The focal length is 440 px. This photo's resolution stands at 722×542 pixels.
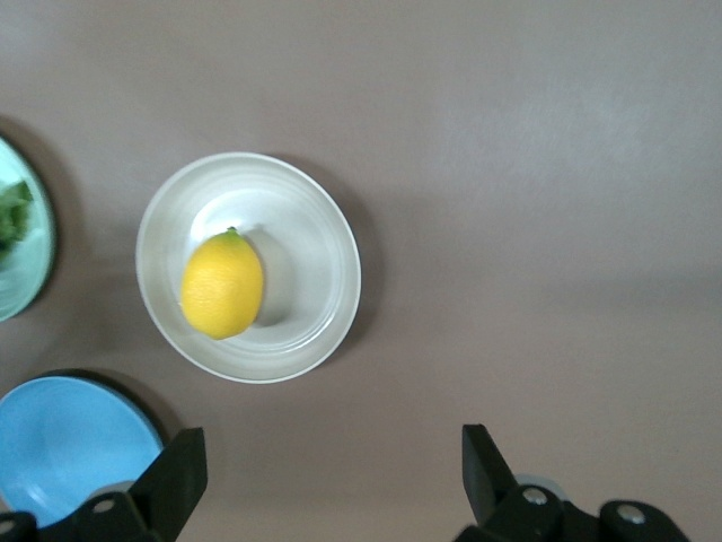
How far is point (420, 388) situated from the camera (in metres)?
0.392

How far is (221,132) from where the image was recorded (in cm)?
37.6

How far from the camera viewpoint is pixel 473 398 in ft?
1.265

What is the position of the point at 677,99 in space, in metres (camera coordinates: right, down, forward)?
(0.231, -0.127, 0.318)

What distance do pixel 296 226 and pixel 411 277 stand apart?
107 millimetres

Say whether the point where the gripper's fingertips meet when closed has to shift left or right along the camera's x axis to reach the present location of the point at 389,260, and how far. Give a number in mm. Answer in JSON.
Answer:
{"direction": "right", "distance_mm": 33}

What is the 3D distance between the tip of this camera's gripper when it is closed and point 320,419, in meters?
0.263

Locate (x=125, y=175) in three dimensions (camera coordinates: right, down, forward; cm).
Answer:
(-21.8, -8.9, 39.7)

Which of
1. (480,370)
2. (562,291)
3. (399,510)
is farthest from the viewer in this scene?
(399,510)

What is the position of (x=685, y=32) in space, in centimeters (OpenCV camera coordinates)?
(23.0, -17.2, 31.0)

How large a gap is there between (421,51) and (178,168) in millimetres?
230

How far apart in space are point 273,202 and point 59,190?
21.7cm

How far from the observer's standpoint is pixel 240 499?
44.5 centimetres

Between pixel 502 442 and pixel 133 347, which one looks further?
pixel 133 347

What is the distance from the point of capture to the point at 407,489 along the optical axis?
16.25 inches

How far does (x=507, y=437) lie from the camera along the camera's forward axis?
0.388m

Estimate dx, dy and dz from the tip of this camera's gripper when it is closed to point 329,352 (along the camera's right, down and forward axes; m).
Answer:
(-0.018, 0.008, 0.206)

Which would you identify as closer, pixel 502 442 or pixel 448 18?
pixel 448 18

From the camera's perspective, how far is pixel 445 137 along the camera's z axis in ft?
1.142

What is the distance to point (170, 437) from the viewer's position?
0.444 meters

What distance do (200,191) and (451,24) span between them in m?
0.244

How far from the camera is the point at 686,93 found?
317 millimetres

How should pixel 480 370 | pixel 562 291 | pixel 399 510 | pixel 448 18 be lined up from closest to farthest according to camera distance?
1. pixel 448 18
2. pixel 562 291
3. pixel 480 370
4. pixel 399 510

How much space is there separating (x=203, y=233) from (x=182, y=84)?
12.9cm

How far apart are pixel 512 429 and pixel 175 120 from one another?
1.323 feet

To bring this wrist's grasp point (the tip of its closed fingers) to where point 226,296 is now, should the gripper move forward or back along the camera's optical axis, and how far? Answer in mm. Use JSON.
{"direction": "forward", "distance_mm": 169}

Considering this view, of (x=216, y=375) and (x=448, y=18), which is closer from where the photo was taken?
(x=448, y=18)
